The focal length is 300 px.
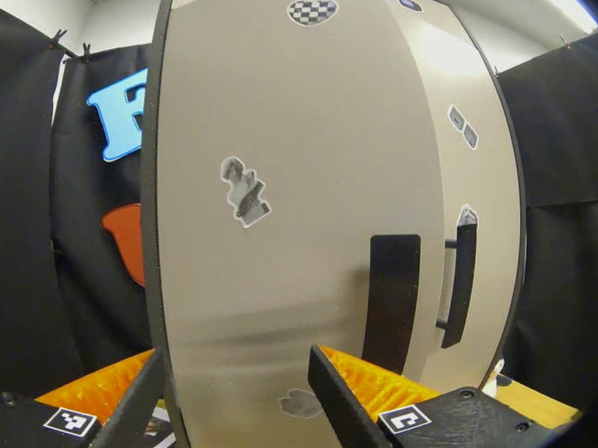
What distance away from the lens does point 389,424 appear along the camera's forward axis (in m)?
0.068

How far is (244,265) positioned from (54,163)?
819 millimetres

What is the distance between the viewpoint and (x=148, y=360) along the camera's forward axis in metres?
0.117

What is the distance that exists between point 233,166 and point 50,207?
78.9 cm

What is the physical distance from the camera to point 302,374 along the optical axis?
237mm

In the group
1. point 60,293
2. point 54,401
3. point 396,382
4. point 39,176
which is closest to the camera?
point 54,401

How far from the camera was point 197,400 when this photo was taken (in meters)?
0.255

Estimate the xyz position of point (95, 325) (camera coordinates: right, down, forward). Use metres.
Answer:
(-0.631, 0.380, 0.730)

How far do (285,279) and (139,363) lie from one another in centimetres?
14.1

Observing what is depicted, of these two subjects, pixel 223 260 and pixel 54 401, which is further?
pixel 223 260

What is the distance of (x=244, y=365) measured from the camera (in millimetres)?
244

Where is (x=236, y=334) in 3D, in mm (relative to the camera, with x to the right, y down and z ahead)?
(-52, 112, 244)

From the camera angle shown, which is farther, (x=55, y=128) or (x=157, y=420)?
(x=55, y=128)

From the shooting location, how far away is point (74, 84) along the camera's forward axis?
2.134 feet

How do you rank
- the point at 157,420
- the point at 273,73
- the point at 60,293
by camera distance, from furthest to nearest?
the point at 60,293, the point at 157,420, the point at 273,73

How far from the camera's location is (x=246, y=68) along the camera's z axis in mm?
233

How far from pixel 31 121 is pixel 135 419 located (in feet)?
2.919

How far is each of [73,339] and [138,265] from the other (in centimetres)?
36.9

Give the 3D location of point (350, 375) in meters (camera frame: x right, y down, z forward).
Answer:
(0.027, 0.077, 0.117)

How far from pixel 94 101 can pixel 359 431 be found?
102.1 cm

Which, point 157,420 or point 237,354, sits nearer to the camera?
point 237,354

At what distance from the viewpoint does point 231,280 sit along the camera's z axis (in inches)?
9.54

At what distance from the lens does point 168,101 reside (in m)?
0.242
